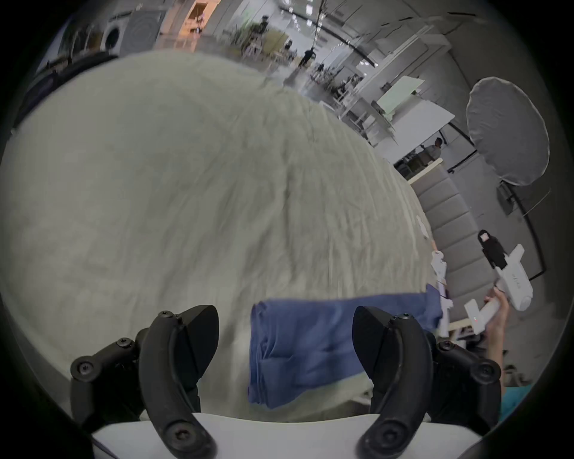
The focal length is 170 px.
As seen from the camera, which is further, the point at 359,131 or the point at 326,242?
the point at 359,131

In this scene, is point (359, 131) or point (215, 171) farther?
point (359, 131)

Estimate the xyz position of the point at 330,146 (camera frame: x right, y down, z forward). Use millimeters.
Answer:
(128, -249, 457)

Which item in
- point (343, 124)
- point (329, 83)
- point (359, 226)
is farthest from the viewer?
point (329, 83)

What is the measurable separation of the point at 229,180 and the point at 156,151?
0.111 metres

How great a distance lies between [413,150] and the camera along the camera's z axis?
6.908ft

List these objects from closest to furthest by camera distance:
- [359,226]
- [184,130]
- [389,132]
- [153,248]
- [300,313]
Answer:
1. [153,248]
2. [300,313]
3. [184,130]
4. [359,226]
5. [389,132]

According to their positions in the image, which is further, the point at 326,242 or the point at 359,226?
the point at 359,226

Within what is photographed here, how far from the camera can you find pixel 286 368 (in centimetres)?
14.1

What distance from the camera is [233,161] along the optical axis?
22.5cm

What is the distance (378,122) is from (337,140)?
3.233m

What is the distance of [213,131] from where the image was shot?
23.3 centimetres

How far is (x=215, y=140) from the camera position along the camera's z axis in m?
0.226

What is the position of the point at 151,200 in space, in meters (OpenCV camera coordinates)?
(-0.142, -0.031, 0.140)

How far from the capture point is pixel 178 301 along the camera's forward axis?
11.9 cm

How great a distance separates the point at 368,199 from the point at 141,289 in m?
0.490

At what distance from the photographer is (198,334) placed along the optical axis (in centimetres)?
7.1

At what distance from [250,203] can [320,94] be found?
512.5 centimetres

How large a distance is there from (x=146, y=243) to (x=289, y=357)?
18.3 cm

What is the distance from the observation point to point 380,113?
2.605 m

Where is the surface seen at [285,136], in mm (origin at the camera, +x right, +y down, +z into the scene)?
(-4, -206, 340)

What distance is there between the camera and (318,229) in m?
0.254

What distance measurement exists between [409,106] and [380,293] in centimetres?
430.5
